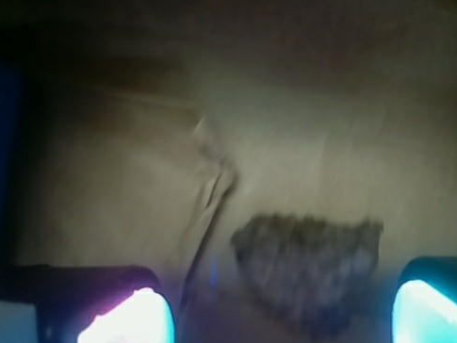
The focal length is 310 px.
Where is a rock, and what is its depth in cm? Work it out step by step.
Position in the image: (306, 265)
Endpoints: (242, 274), (366, 281)
Apparent size = sqrt((366 - 242)**2 + (281 - 274)**2) = 124 px
Real size ~ 4.2 cm
Distance = focal length * real size / apparent size = 310 * 4.2 / 124 = 10.5 cm
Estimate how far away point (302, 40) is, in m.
0.10
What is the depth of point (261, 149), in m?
0.10
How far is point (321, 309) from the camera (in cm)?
10.3
